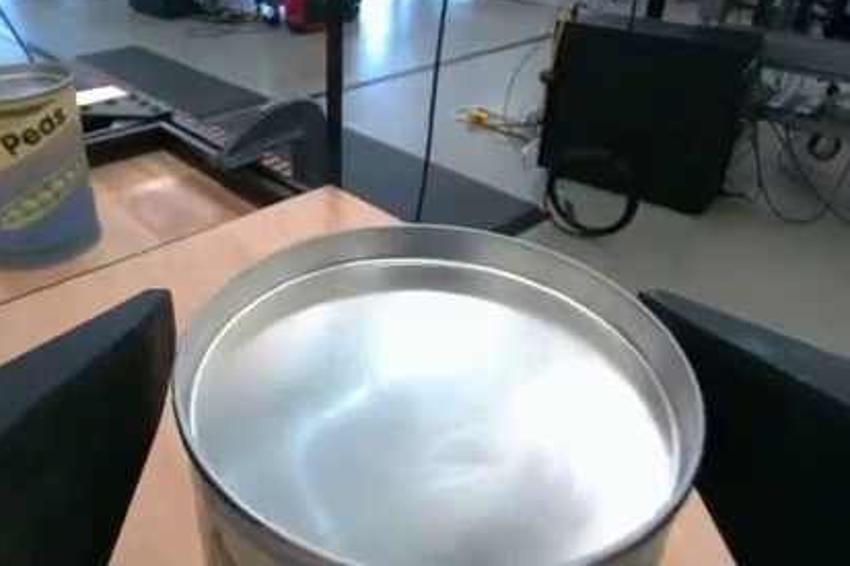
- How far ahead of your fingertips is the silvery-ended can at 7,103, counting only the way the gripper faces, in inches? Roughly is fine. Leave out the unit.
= 9
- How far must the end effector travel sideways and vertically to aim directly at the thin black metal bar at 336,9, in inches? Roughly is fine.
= 1 to the left, 1 up
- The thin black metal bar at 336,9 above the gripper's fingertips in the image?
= yes
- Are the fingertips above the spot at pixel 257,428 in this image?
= yes
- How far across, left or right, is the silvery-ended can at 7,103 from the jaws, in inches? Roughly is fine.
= 7 to the left
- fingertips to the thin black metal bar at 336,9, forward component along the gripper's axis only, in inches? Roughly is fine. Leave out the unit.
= 10
